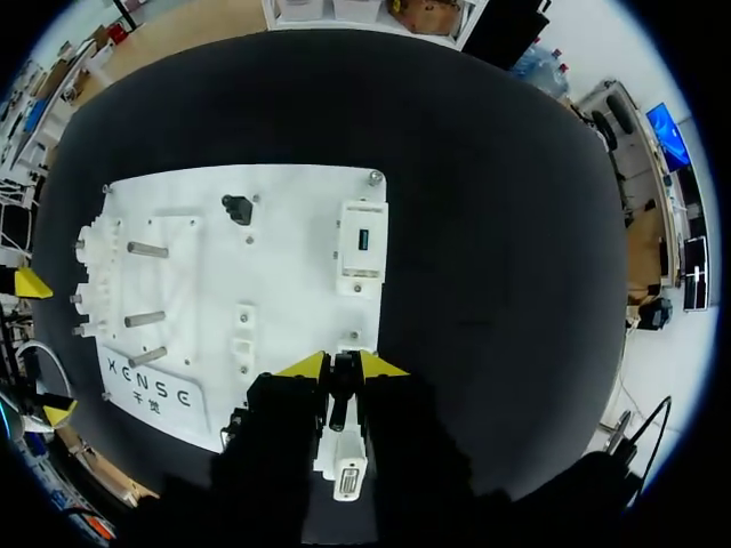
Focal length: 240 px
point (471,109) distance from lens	18 cm
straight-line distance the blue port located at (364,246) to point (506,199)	14 cm
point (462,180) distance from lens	18 cm
